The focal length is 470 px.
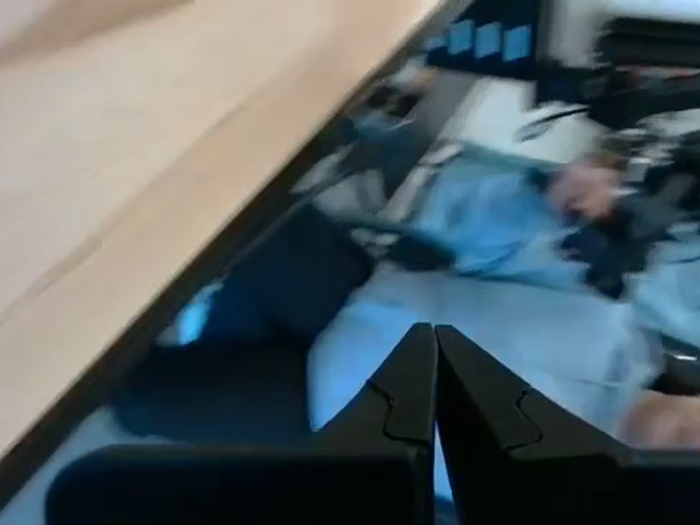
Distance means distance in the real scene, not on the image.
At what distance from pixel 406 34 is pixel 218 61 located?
7.95 inches

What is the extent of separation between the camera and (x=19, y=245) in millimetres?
195

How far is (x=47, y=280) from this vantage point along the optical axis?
0.21 meters

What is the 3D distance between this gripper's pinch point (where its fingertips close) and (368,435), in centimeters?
5.2

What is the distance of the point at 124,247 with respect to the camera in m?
0.23

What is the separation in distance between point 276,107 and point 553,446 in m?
0.27

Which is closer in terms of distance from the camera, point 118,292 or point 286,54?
point 118,292

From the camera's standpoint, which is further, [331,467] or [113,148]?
[113,148]

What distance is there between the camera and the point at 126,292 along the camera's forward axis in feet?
0.80

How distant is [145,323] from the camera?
26.0 cm

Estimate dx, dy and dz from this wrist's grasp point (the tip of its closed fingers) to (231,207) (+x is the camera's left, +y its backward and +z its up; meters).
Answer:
(0.088, -0.178, 0.052)

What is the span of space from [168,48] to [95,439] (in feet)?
0.66

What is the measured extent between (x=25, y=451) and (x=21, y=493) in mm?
23

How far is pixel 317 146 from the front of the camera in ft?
1.09

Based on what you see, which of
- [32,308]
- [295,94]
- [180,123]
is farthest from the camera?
[295,94]

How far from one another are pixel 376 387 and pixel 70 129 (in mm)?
184

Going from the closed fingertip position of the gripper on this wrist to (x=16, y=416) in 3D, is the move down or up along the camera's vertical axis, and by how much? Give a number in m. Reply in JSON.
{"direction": "down", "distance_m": 0.048}

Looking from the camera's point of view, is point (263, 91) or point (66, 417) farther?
point (263, 91)

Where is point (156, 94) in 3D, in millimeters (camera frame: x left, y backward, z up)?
(88, -222, 77)

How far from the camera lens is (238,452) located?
3.6cm

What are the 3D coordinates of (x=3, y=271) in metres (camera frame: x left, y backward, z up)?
(0.135, -0.193, -0.004)

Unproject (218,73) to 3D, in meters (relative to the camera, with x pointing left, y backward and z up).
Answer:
(0.067, -0.246, 0.096)

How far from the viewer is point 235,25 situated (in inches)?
9.66

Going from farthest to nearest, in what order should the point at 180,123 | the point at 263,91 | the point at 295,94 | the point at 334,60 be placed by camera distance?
the point at 334,60 > the point at 295,94 > the point at 263,91 > the point at 180,123

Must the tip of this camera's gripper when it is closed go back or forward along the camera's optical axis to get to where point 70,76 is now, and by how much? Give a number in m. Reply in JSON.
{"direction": "forward", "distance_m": 0.081}

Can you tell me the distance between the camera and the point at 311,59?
0.30 m
